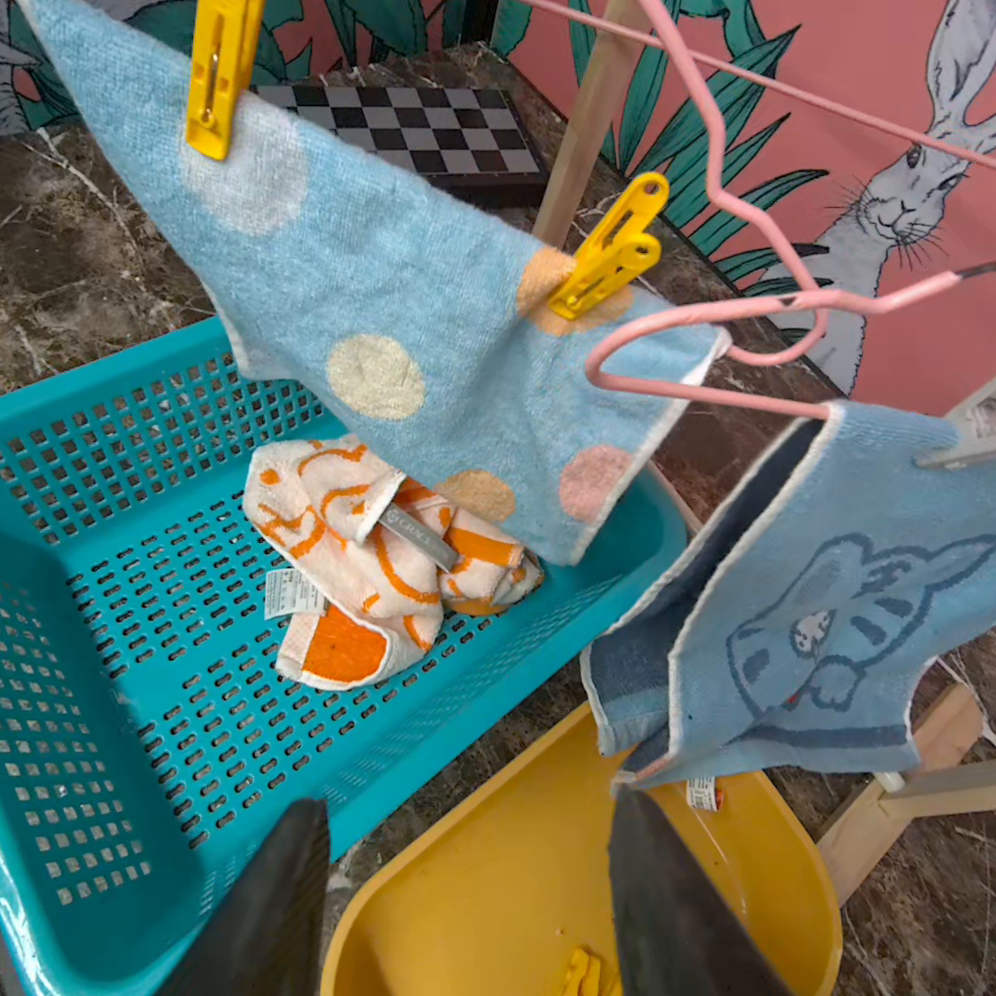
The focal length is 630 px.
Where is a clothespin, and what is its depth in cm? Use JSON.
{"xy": [621, 249], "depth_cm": 20.1}
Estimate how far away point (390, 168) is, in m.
0.21
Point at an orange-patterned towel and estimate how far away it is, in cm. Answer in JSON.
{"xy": [323, 490], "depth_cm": 38.5}
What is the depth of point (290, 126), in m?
0.21
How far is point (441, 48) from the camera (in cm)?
80.7
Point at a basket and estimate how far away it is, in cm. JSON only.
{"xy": [117, 735], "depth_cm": 33.9}
